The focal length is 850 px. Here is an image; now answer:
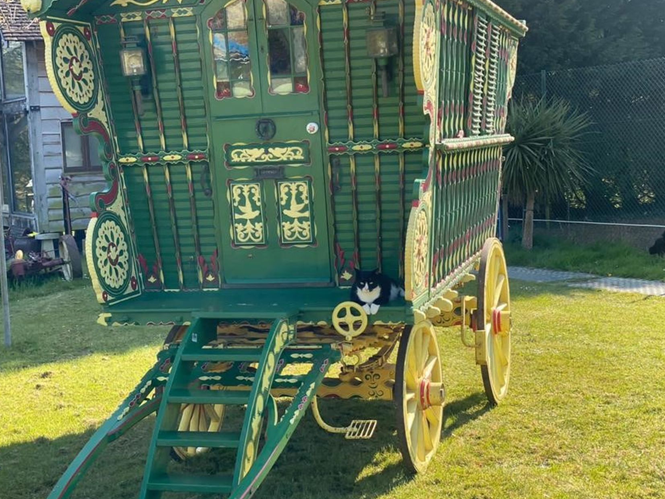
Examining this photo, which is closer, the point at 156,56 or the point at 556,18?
the point at 156,56

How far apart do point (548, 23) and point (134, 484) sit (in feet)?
39.4

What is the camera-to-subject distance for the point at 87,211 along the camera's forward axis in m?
14.1

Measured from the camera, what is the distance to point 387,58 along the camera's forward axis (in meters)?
4.75

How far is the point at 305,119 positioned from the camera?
495 cm

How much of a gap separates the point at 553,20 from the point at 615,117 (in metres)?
2.45

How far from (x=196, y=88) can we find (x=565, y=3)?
36.7 feet

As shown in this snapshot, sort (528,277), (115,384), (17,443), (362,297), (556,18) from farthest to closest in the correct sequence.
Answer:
(556,18), (528,277), (115,384), (17,443), (362,297)

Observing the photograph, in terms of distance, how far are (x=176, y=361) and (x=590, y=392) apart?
136 inches

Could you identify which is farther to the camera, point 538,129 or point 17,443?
point 538,129

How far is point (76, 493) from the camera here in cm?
497

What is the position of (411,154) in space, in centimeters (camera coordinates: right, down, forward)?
(46, -54, 488)

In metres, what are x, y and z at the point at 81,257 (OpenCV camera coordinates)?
(-3.85, 0.12, 12.97)

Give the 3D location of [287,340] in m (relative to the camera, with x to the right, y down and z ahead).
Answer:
(-0.24, 0.48, 4.52)

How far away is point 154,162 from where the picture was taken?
5.18 meters

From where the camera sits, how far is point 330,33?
4.79m

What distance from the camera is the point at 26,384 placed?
23.9ft

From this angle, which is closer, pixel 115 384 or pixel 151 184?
pixel 151 184

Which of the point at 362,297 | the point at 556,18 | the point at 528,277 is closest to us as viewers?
the point at 362,297

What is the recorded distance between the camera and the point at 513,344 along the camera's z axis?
26.1ft

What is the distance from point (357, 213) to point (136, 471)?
2.12m

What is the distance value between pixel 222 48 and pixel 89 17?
0.81 meters

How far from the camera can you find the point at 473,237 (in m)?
6.44
